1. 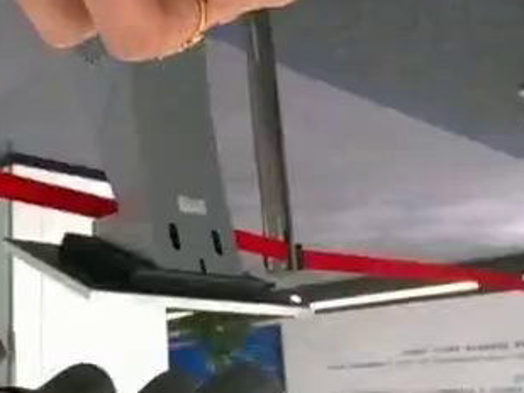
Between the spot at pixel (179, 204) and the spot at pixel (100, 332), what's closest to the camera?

The spot at pixel (179, 204).

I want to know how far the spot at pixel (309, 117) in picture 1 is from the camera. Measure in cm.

342 centimeters.

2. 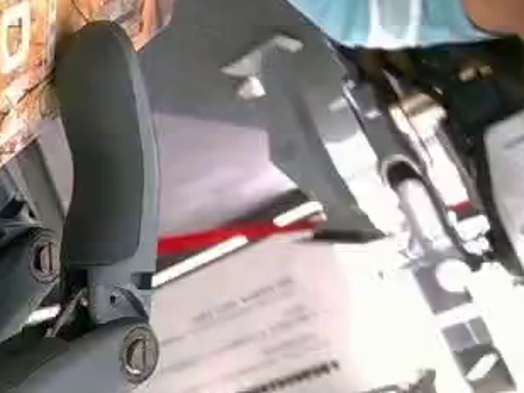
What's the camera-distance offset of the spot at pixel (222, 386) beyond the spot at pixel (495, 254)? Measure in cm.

608 centimeters.

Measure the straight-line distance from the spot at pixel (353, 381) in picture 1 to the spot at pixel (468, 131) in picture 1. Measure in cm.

494 centimeters.

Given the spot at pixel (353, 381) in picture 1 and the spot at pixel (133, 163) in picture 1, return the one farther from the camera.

The spot at pixel (353, 381) in picture 1.

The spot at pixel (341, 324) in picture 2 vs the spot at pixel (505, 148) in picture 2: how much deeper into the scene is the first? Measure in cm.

583 centimeters.

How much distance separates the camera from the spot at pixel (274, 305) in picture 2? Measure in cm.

790 centimeters.

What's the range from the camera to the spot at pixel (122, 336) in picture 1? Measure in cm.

358 centimeters.

